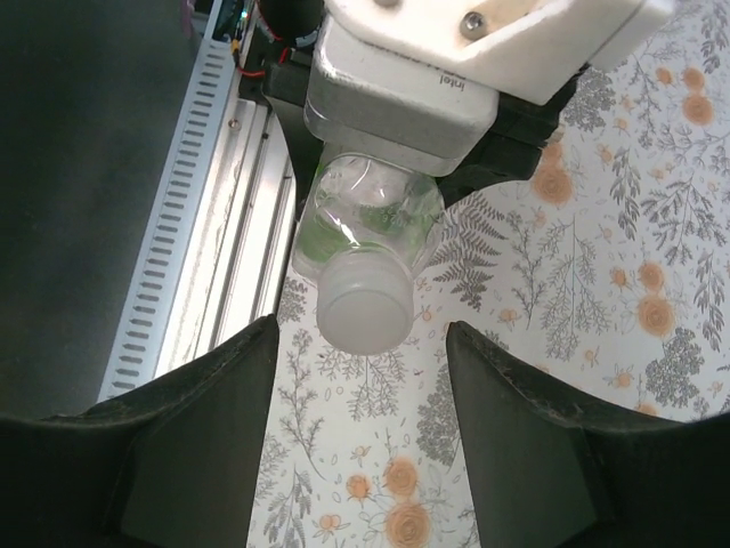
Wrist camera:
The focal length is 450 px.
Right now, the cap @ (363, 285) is 0.02 metres from the gripper tips.
